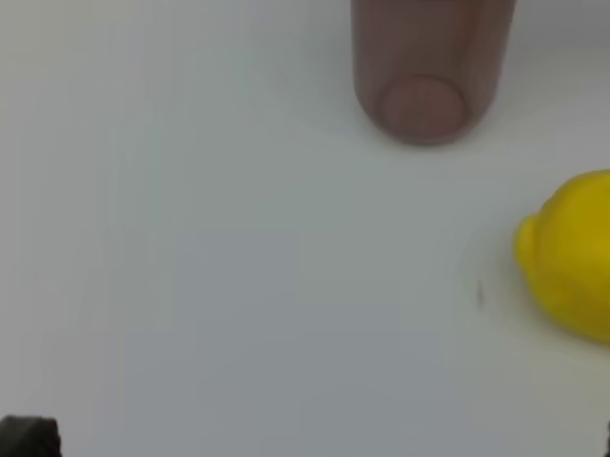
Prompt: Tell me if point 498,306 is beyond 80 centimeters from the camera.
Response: nope

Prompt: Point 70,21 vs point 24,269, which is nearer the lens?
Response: The nearer one is point 24,269.

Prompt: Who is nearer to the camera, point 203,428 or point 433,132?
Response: The nearer one is point 203,428.

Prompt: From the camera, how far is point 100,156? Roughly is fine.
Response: Roughly 45 centimeters from the viewpoint.

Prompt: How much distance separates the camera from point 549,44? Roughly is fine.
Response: About 48 centimeters.

